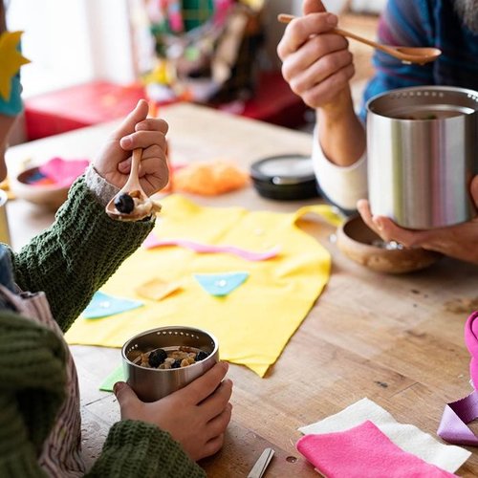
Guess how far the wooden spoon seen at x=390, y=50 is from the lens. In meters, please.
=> 1.65
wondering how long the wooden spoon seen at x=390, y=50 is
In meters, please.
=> 0.21
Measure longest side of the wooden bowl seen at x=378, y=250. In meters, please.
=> 0.12
